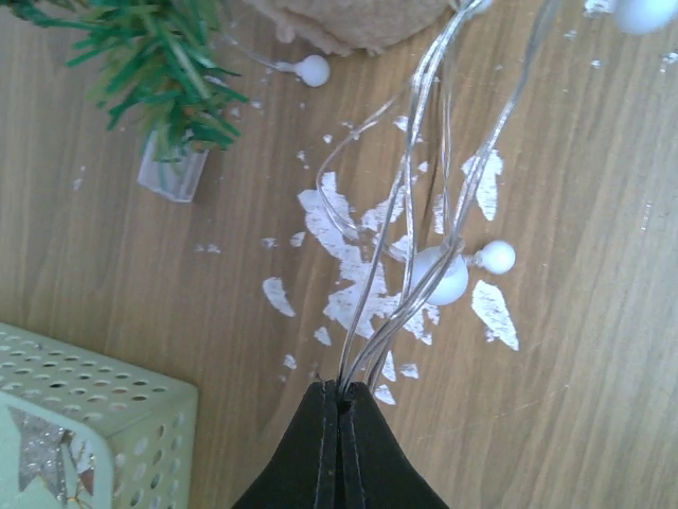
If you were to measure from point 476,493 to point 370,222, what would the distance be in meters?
0.153

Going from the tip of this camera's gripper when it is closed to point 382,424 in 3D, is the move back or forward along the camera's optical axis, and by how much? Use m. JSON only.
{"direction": "back", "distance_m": 0.025}

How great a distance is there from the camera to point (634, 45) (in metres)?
0.181

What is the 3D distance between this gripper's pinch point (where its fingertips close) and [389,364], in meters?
0.136

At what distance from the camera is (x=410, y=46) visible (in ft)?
0.698

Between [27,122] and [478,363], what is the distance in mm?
358

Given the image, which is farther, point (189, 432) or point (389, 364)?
point (189, 432)

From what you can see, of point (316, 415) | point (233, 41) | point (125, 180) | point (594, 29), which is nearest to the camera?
point (316, 415)

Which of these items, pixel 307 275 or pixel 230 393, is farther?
pixel 230 393

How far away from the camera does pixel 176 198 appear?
253 mm

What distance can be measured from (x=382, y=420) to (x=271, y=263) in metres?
0.183

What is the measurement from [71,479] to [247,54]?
0.974 ft

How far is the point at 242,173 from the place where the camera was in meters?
0.250

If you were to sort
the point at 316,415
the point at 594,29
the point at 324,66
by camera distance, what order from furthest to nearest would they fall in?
the point at 324,66 → the point at 594,29 → the point at 316,415

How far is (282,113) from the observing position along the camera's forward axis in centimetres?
23.9

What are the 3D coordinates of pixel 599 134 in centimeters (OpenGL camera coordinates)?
(11.9, 5.7, -18.7)

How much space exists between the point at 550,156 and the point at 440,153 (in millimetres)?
51

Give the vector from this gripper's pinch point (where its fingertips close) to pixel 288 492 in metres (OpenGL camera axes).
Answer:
(-0.007, 0.004, 0.042)

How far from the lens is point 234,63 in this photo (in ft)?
0.813

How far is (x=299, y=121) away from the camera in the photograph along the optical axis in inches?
9.29

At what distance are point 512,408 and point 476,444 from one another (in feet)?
0.089

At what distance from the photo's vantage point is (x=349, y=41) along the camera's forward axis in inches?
7.77

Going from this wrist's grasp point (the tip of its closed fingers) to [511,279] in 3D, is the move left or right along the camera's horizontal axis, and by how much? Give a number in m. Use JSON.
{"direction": "right", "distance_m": 0.084}

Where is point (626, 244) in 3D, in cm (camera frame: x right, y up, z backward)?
(13.1, 0.7, -18.6)

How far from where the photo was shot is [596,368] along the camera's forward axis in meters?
0.193

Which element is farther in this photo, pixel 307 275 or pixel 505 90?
pixel 307 275

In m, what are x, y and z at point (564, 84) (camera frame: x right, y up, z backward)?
(0.105, 0.081, -0.190)
